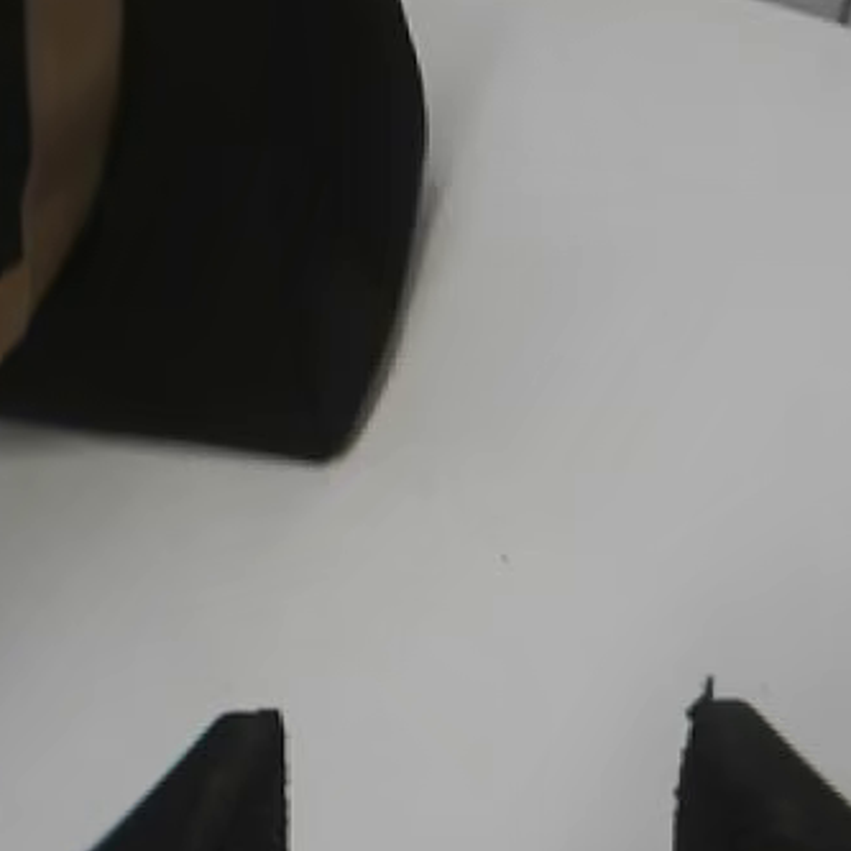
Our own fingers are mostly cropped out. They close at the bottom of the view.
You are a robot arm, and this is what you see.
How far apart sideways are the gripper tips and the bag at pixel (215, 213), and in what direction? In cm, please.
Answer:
It comes to 8.1 centimetres left.
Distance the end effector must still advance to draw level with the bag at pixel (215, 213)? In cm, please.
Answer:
Around 31.4 centimetres forward.
